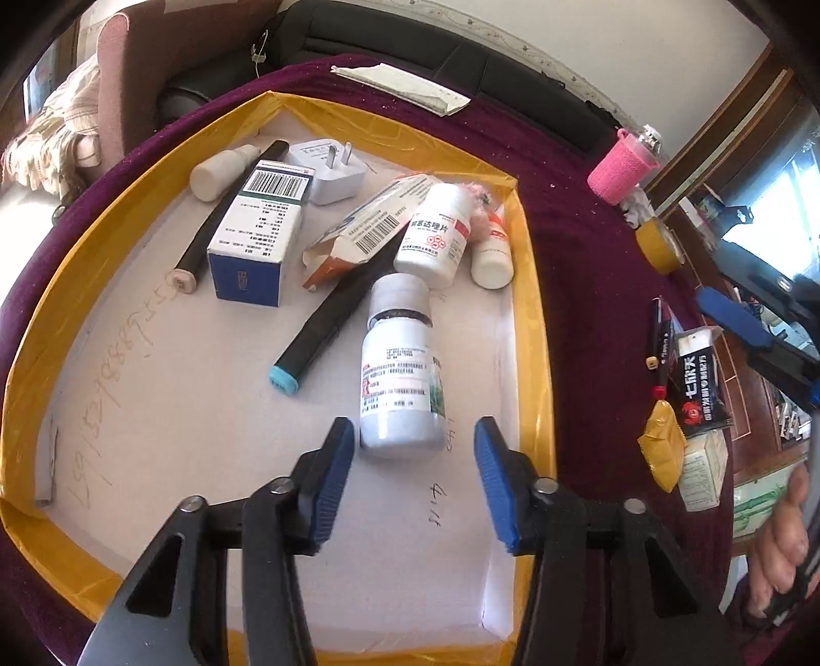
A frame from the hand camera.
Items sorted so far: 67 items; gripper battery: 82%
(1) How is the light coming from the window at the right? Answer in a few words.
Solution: Very bright and overexposed
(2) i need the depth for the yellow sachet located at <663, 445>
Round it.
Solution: I'd say 18 cm.
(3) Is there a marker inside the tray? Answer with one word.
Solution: Yes
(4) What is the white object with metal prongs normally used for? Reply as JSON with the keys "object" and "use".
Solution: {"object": "plug adapter", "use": "connecting electrical devices to a wall socket"}
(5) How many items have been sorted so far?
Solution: So far, 67 items have been sorted.
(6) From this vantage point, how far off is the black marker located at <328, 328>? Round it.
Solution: Around 14 cm.
